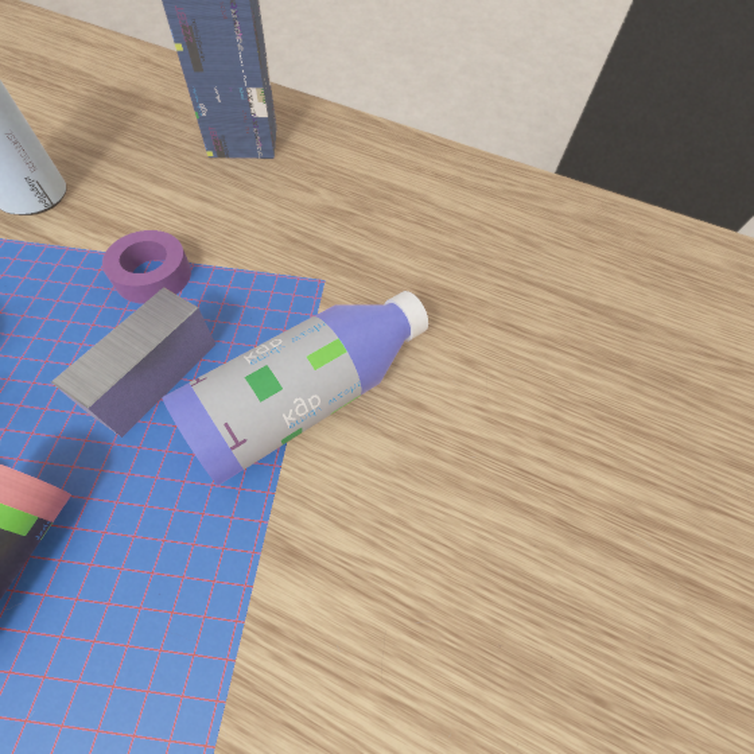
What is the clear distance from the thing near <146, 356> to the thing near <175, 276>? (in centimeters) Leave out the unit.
2.9
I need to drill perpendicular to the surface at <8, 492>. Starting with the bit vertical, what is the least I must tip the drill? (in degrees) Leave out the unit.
33
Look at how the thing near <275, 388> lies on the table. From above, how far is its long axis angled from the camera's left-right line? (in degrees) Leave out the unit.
37
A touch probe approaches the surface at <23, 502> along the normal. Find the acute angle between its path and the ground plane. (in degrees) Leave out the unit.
37
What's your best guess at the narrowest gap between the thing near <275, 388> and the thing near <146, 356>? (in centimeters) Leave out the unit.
2.4
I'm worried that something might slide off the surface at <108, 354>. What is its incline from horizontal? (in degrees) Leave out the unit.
0
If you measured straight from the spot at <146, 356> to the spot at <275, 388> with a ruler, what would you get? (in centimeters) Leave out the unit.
8.2
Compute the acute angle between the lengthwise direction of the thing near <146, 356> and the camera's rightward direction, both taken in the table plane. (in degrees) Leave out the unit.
58
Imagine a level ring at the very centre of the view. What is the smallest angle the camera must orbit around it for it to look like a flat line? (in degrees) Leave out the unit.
60
